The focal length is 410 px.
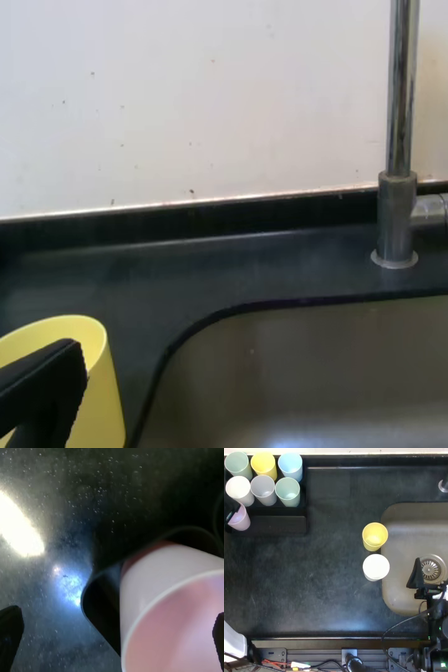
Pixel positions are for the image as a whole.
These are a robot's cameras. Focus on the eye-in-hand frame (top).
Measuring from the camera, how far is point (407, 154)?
361 mm

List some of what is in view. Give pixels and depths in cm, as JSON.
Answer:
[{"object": "faucet", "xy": [398, 137], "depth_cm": 35.4}]

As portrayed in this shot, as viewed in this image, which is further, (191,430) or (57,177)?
(57,177)

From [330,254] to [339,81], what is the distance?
0.628 feet

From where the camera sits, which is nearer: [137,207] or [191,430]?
[191,430]

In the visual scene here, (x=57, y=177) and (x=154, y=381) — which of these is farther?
(x=57, y=177)

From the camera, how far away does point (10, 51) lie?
0.474m

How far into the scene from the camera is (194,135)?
0.484 metres

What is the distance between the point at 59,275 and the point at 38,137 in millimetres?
163

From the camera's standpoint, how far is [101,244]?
0.545 m

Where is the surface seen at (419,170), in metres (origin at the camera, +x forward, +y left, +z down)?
(0.466, -0.237, -0.065)

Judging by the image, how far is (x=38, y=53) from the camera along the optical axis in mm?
470

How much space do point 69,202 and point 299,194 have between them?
0.940ft

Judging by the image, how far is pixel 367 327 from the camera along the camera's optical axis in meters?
0.355

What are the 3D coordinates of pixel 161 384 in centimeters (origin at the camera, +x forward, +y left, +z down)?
(31.9, 4.7, 12.2)

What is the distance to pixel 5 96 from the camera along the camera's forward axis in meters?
0.495

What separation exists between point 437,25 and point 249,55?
0.202 m

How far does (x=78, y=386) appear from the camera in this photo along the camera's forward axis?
10.3 centimetres
